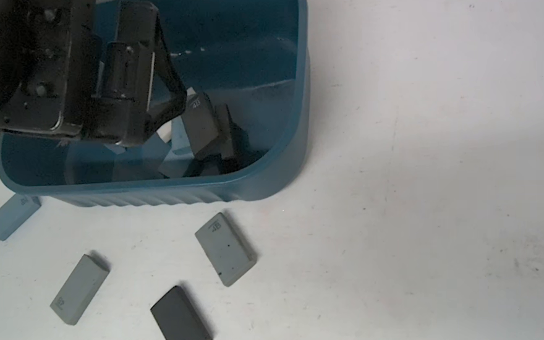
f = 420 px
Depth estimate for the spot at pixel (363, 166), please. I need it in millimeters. 298 mm or so.
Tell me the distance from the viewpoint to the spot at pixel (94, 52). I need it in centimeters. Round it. Roughly 20 cm from the viewpoint.
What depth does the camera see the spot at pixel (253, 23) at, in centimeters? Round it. That's 35 cm.
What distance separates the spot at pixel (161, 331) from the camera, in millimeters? 295 mm, roughly.
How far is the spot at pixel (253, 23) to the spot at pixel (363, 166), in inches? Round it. Roughly 6 in.
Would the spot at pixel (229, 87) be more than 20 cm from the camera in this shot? Yes.
